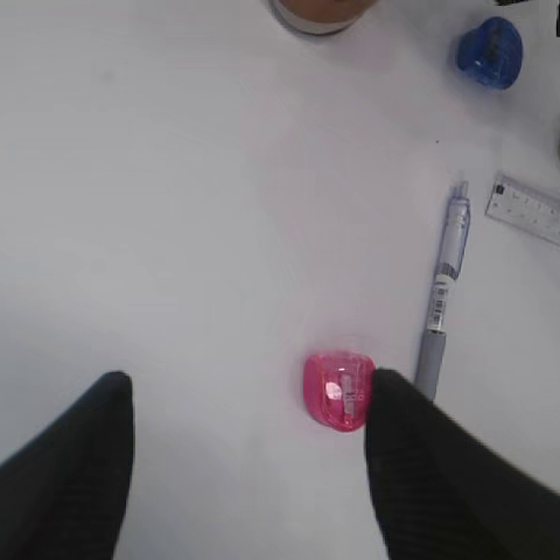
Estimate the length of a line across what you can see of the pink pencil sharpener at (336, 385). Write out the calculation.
Real size ≈ 3.9 cm
Edge pixels: (330, 426), (342, 353)
Apparent size = sqrt((342 - 330)^2 + (426 - 353)^2) = 74 px
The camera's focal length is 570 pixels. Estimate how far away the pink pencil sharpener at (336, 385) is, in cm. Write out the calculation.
Distance from the camera = focal length * real size / apparent size = 570 * 3.9 / 74 = 30.0 cm
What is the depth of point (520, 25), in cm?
38.7
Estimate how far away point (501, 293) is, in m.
0.362
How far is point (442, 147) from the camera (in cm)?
35.8
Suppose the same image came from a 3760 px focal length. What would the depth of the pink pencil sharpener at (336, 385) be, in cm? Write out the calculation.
Distance from the camera = focal length * real size / apparent size = 3760 * 3.9 / 74 = 198.2 cm
